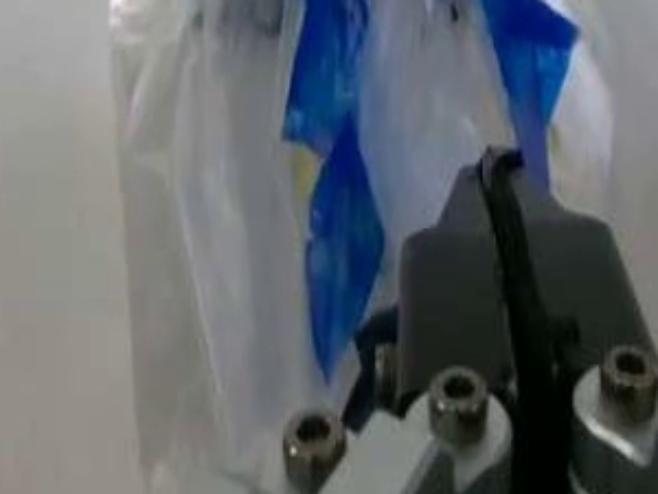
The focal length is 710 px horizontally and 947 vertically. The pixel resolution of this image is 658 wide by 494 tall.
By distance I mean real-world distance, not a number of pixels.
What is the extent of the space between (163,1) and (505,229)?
1.198 feet

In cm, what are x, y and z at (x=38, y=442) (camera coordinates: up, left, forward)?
(-12.2, 24.0, 63.6)

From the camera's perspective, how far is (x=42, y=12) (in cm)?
53.6

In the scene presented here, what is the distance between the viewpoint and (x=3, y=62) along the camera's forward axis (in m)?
0.559

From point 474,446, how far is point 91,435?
573 mm

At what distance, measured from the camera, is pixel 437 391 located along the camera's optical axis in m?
0.092

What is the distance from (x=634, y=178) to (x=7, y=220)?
1.548 ft

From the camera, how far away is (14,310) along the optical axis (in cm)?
61.1

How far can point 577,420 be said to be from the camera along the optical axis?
9.0 cm

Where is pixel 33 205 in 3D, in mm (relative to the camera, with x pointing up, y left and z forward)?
(25, 225, 579)

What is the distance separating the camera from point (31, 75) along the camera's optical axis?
1.812 feet

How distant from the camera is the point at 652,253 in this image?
1.381 ft

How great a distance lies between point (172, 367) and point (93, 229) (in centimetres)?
12.1

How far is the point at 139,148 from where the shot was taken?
1.547ft

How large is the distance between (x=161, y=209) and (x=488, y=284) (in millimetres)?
390

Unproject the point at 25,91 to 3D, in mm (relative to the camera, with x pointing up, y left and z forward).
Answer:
(88, 224, 558)

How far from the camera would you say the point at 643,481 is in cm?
8.6

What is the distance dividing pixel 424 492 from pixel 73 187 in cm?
52.8
